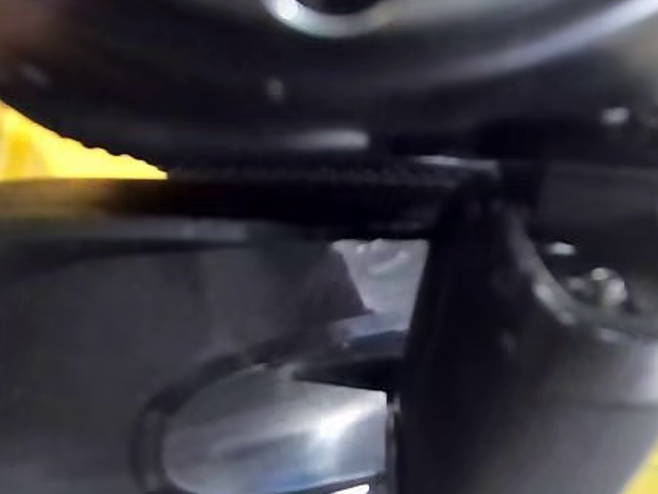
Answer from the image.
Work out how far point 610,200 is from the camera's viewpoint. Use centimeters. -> 5.0
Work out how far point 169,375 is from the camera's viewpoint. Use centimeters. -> 7.9
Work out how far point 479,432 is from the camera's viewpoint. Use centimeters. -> 5.5
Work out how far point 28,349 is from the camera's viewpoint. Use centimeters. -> 7.2
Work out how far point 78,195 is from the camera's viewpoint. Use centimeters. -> 7.2
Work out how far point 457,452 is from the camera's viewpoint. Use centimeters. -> 5.9
